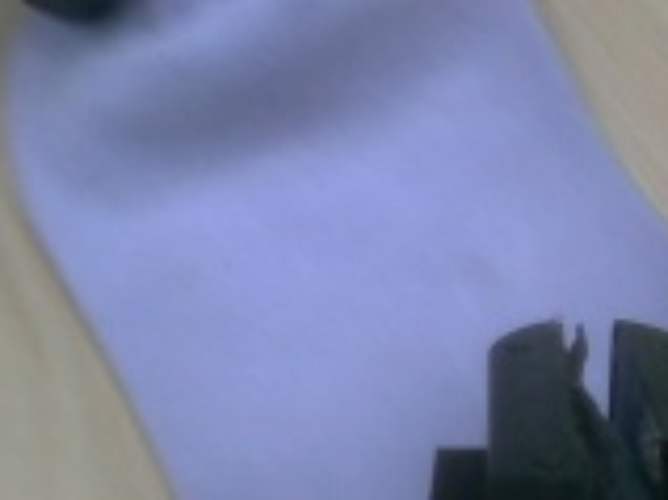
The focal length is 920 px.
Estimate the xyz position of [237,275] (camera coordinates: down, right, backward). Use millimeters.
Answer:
(4, -14, -148)

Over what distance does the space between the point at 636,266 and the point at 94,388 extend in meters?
0.08

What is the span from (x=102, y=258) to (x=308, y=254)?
33mm

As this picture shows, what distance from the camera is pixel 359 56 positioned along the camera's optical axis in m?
0.16

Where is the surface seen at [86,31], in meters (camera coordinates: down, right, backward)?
(-0.035, -0.039, -0.163)

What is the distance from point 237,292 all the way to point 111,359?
0.070ft

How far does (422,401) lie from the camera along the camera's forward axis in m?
0.13

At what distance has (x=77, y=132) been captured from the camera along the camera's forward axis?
160mm

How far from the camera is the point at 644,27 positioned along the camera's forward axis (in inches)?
6.24

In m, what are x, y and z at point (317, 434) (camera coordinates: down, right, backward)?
(0.027, -0.002, -0.134)

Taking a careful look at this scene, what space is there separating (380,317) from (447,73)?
4.5cm

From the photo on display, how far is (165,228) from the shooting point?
0.15 metres

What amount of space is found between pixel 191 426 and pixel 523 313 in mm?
52

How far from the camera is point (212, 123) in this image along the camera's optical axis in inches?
6.17

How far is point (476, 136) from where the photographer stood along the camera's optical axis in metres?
0.15

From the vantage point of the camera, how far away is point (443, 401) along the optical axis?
131 mm

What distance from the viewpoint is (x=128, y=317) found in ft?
0.49

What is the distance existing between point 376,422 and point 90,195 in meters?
0.06
